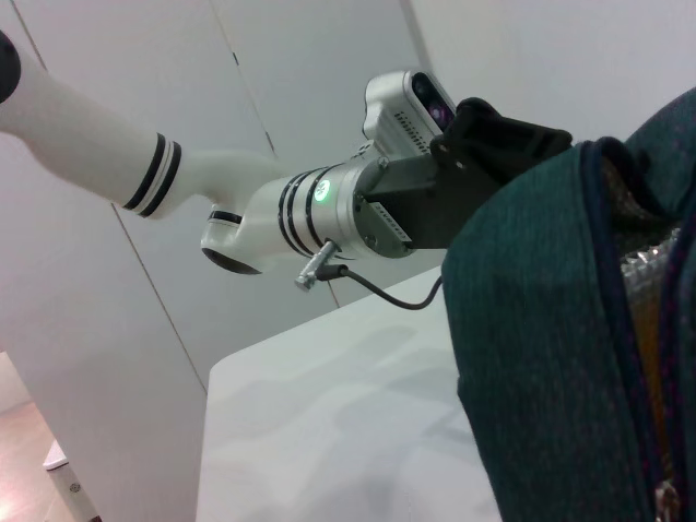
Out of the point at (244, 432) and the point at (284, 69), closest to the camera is the point at (244, 432).
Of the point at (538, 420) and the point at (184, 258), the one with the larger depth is the point at (184, 258).
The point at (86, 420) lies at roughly 5.1 feet from the camera.
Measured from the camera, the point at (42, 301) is 4.8 feet away.
